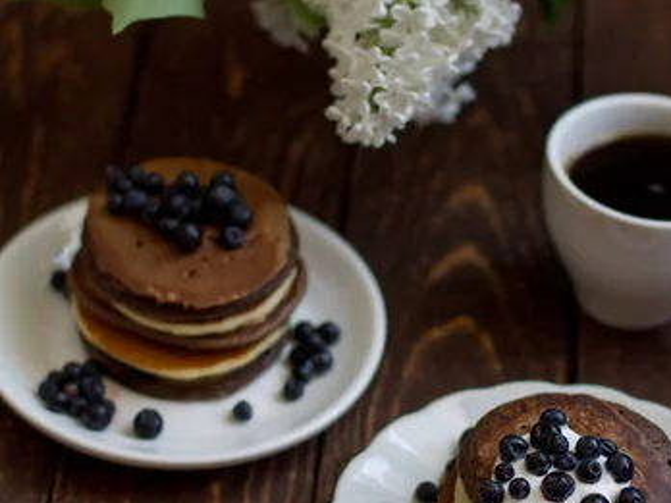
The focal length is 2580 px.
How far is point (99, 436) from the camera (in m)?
1.048
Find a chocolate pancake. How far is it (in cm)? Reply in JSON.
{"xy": [629, 440], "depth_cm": 97.9}
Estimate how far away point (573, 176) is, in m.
1.119
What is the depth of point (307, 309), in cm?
112.5
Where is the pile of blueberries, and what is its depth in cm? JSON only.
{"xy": [180, 205], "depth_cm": 107.2}
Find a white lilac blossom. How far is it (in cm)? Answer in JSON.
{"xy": [396, 0], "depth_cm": 106.9}
